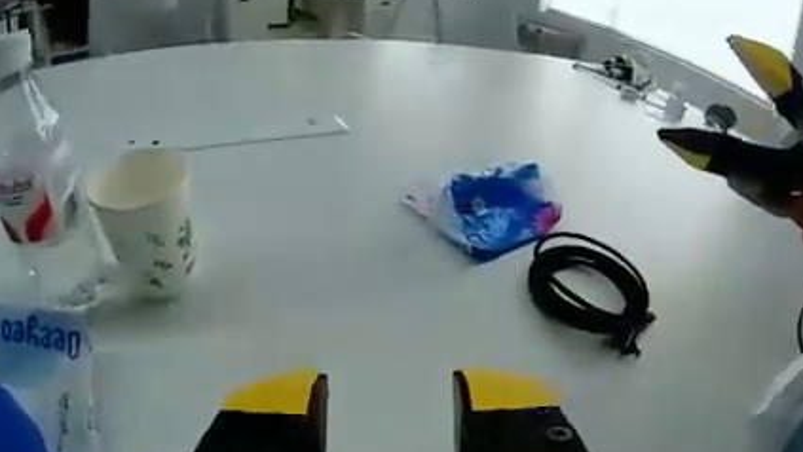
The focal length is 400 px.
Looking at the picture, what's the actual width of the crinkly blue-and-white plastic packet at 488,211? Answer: about 7.5 cm
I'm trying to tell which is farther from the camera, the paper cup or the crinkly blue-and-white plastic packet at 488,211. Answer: the crinkly blue-and-white plastic packet
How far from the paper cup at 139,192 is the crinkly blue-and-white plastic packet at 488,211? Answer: about 28.2 cm
